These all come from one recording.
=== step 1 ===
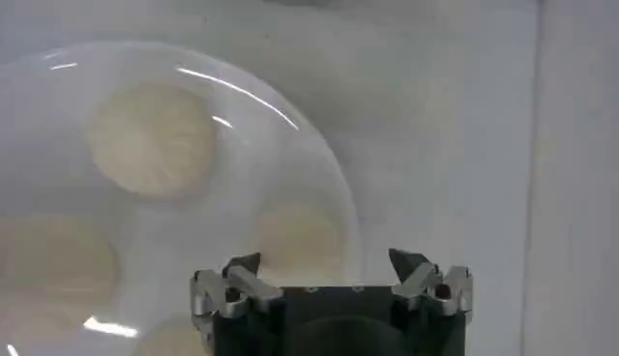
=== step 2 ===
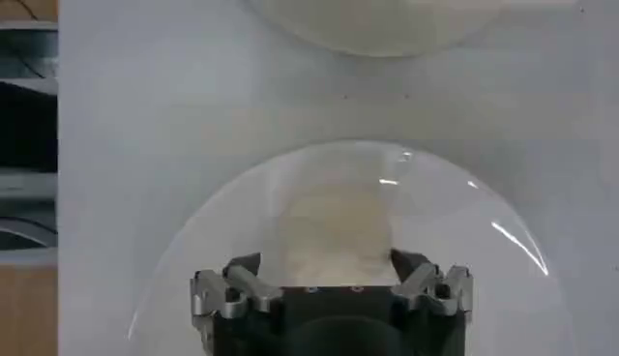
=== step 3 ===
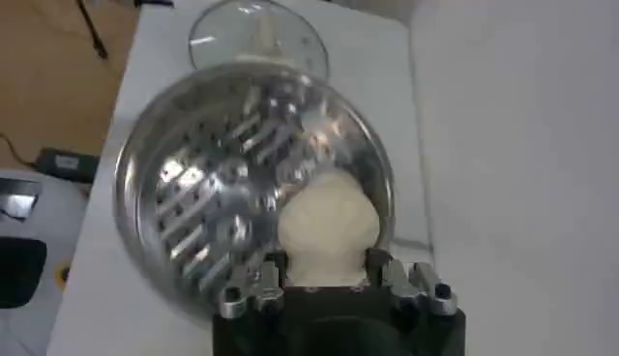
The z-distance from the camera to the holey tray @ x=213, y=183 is 0.352 m.
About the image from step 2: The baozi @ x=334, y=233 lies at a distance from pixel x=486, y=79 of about 0.184 m.
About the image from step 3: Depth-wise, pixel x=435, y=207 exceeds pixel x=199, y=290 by 0.318 m.
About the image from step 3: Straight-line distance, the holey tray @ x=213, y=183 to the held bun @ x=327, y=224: 0.197 m.
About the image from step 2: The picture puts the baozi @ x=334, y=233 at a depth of 0.231 m.
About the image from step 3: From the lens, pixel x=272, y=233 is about 0.356 m away.
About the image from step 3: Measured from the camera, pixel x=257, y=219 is 0.357 m away.
